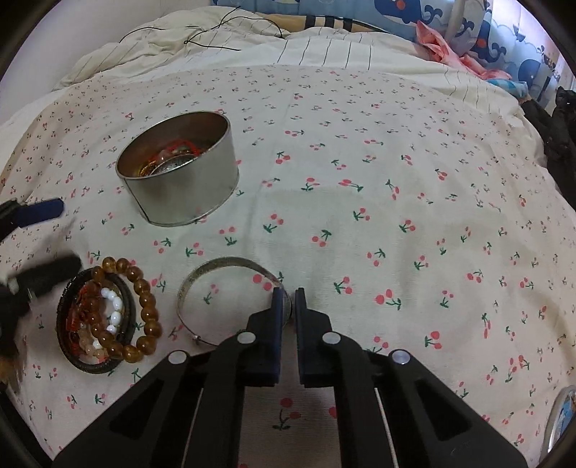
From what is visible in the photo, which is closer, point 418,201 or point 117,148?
point 418,201

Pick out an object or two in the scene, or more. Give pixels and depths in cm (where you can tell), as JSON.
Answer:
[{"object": "round tin", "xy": [180, 180], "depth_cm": 12.5}, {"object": "cherry-print bedspread", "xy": [396, 180], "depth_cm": 16.0}, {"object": "thin silver bangle", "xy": [202, 277]}]

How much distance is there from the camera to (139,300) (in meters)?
0.118

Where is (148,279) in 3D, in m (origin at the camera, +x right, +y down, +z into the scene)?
(-0.097, 0.026, 0.129)

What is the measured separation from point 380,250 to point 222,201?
117 millimetres

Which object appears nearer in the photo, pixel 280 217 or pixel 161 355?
pixel 161 355

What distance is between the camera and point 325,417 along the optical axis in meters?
0.078

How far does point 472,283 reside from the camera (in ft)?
0.389

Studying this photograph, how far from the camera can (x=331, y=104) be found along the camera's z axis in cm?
24.7

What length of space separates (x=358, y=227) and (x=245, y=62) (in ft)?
1.650

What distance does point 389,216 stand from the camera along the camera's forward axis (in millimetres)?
146

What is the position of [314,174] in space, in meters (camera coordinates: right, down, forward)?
(0.020, -0.052, 0.165)

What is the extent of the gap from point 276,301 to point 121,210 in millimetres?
162

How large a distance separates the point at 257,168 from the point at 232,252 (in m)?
0.077

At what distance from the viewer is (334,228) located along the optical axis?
0.464 feet

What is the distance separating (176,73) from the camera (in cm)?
36.5

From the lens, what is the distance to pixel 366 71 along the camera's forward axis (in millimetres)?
327
